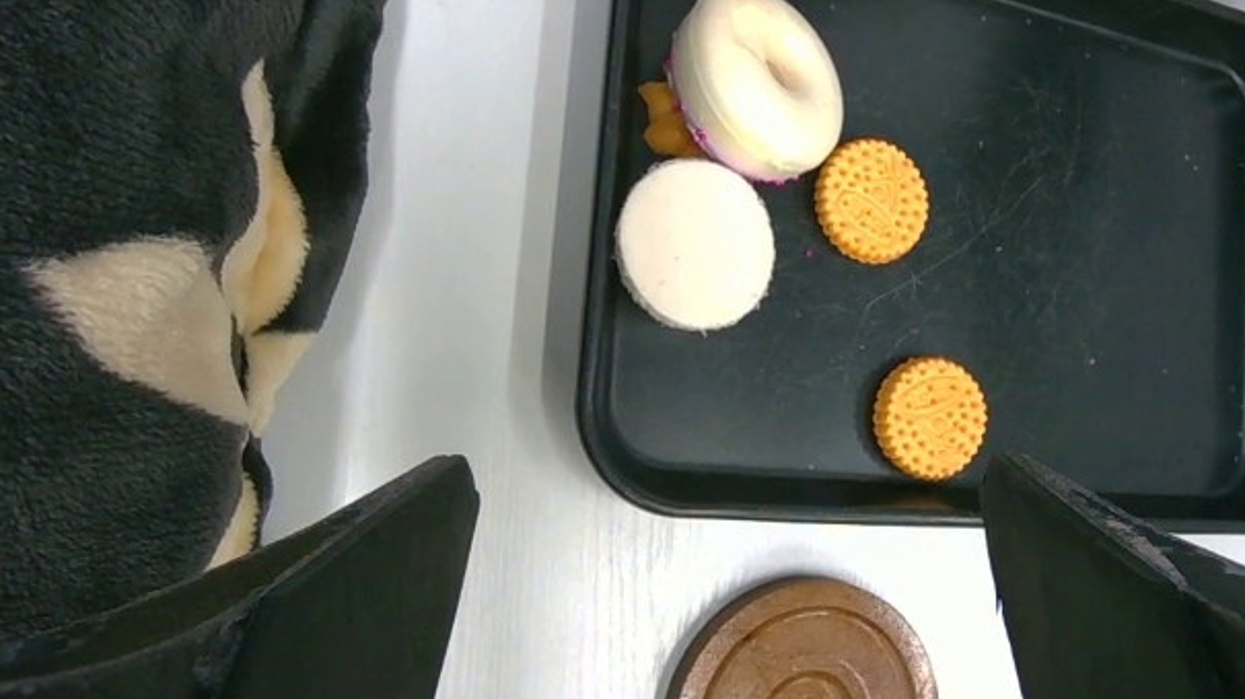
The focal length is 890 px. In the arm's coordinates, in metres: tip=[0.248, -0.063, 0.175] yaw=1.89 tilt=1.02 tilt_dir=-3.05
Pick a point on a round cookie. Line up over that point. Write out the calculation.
Round cookie: pixel (927, 422)
Where the gripper would land: (560, 455)
Gap right in the picture ≈ 0.141 m
Gap up in the picture ≈ 0.011 m
Picture right, in the arm's axes = (cos(yaw), sin(yaw)) = (cos(1.89), sin(1.89)) = (-0.314, 0.949)
Picture up, in the arm's axes = (-sin(yaw), cos(yaw)) = (-0.949, -0.314)
Move = gap right * picture right + gap up * picture up = 0.141 * (-0.314, 0.949) + 0.011 * (-0.949, -0.314) = (-0.055, 0.130) m
New position = tip + move = (0.248, -0.063) + (-0.055, 0.130) = (0.193, 0.067) m
Length of the move = sqrt((-0.055)^2 + 0.130^2) = 0.141 m
Lined up to begin with (within 0.02 m)? 0.141 >= 0.02, so no
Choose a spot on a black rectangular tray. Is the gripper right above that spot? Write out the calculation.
Black rectangular tray: pixel (1091, 99)
Where the gripper would land: (560, 455)
Gap right in the picture ≈ 0.238 m
Gap up in the picture ≈ 0.159 m
Picture right, in the arm's axes = (cos(yaw), sin(yaw)) = (cos(1.89), sin(1.89)) = (-0.314, 0.949)
Picture up, in the arm's axes = (-sin(yaw), cos(yaw)) = (-0.949, -0.314)
Move = gap right * picture right + gap up * picture up = 0.238 * (-0.314, 0.949) + 0.159 * (-0.949, -0.314) = (-0.226, 0.176) m
New position = tip + move = (0.248, -0.063) + (-0.226, 0.176) = (0.022, 0.113) m
Length of the move = sqrt((-0.226)^2 + 0.176^2) = 0.286 m
Lined up (within 0.02 m)? 0.286 >= 0.02, so no
